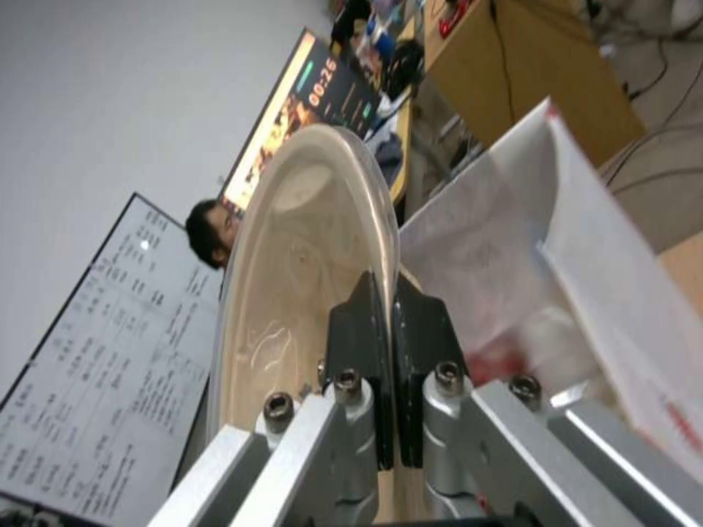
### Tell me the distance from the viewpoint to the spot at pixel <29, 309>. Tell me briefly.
Maybe 6.2 ft.

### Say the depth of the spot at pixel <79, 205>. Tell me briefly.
Somewhere near 7.0 ft.

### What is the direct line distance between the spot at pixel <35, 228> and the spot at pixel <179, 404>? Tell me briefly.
About 3.6 ft, straight-line.

